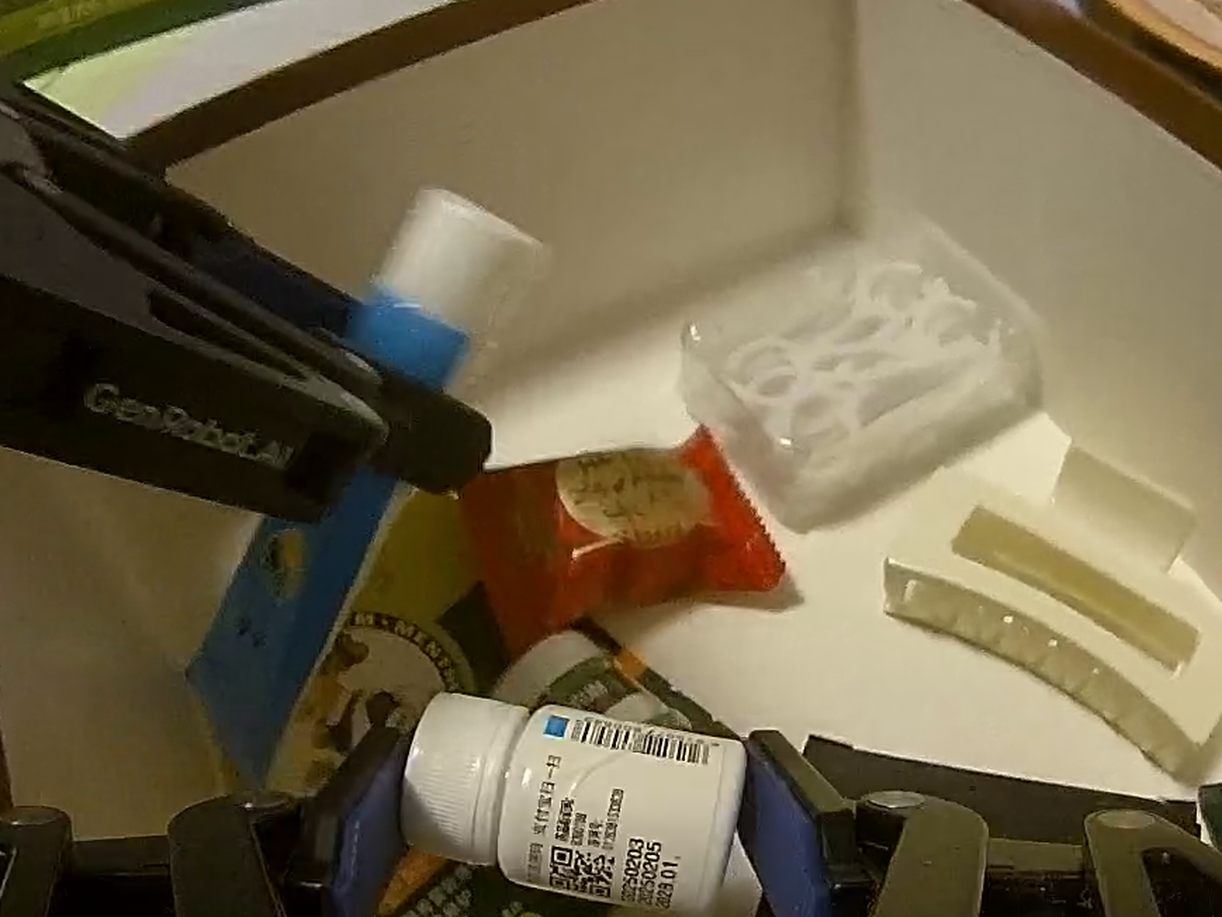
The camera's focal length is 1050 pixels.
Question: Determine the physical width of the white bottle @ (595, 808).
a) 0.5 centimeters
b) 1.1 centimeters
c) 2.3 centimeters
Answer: c)

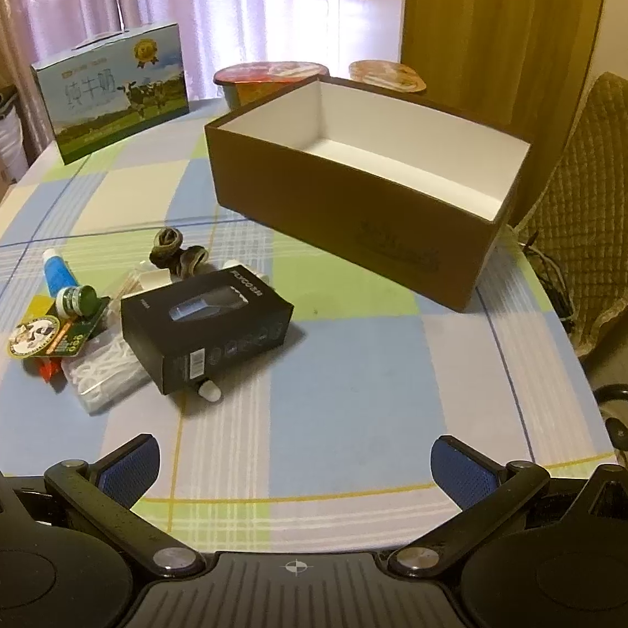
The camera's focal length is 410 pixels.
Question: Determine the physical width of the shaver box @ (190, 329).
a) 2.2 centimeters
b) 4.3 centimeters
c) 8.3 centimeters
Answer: c)

